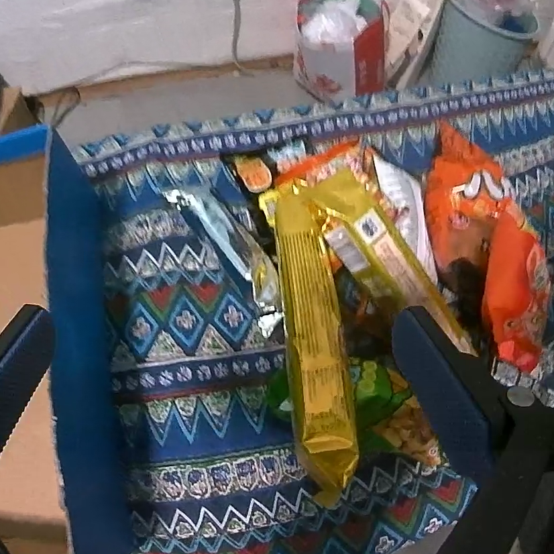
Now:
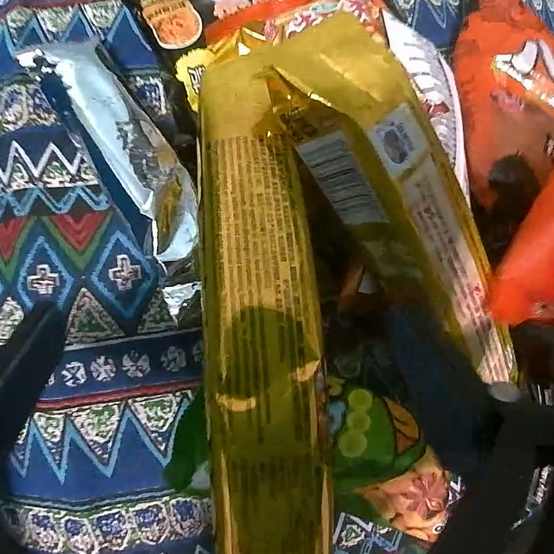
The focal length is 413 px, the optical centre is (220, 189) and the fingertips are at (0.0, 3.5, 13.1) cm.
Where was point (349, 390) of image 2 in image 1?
[363, 361]
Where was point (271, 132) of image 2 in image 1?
[312, 230]
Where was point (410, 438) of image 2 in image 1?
[402, 387]
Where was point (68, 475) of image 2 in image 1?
[195, 437]
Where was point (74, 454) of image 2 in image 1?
[201, 422]
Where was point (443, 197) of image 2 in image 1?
[397, 251]
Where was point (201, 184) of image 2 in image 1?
[280, 258]
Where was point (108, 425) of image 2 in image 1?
[223, 404]
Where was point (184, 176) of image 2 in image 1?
[267, 260]
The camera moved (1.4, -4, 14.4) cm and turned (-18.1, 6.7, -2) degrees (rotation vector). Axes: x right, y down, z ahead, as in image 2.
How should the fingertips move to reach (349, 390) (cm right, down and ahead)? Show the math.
Same point in image 1: (363, 361)
Lens distortion: large, but it mostly cancels out here
Corrected for the turn = (363, 361) rotated by (18.1, -6.7, 2) degrees = (299, 222)
Shift in y = 222 - 390 = -168 px
Pixels from centre = 222 - 189 = 33 px
Depth = (focal length * move down - pixels from centre * move ahead) / shift = (413 * (-4) - 33 * 14.4) / (-168) = (-1652 - 475.2) / (-168) = -2127.2 / (-168) = 12.7 cm
Right of the camera ~ 4.4 cm
Down from the camera ~ 7.1 cm
Offset = (right, down, depth) - fingertips = (4.4, 7.1, 12.7) - (0.0, 3.5, 13.1) = (4.4, 3.6, -0.4) cm
Would the fingertips close on that exact spot? no
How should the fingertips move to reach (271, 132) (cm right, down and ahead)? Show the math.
Same point in image 1: (312, 230)
Lens distortion: small
Corrected for the turn = (312, 230) rotated by (18.1, -6.7, 2) degrees = (264, 101)
Shift in y = 101 - 132 = -31 px
Pixels from centre = 101 - 189 = -88 px
Depth = (focal length * move down - pixels from centre * move ahead) / shift = (413 * (-4) - (-88) * 14.4) / (-31) = (-1652 - (-1267.2)) / (-31) = -384.8 / (-31) = 12.4 cm
Right of the camera = (x - centre x) * depth / focal length = (271 - 220) * 12.4 / 413 = 1.5 cm
Down from the camera = (y - centre y) * depth / focal length = (132 - 189) * 12.4 / 413 = -1.7 cm
Offset = (right, down, depth) - fingertips = (1.5, -1.7, 12.4) - (0.0, 3.5, 13.1) = (1.5, -5.2, -0.7) cm
Would the fingertips close on that exact spot? no
